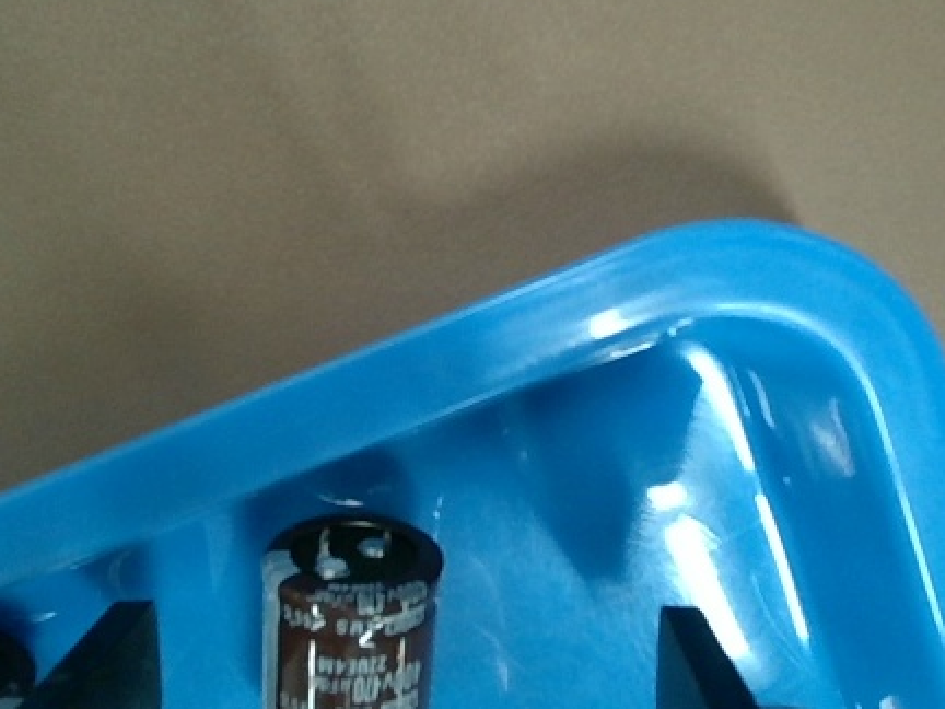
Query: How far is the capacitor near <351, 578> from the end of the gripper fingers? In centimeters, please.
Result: I estimate 4.0 centimeters.
